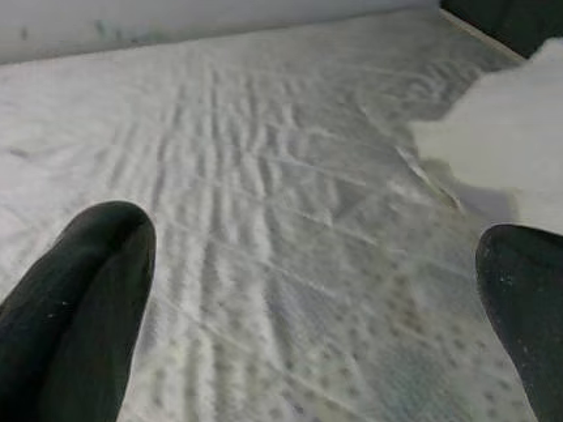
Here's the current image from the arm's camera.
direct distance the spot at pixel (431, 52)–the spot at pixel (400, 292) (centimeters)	67.3
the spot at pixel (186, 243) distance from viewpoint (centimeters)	59.3
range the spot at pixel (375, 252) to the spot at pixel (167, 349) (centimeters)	22.7
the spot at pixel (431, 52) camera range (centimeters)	102.0
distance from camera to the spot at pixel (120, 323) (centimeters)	8.6
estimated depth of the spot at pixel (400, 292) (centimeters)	49.7
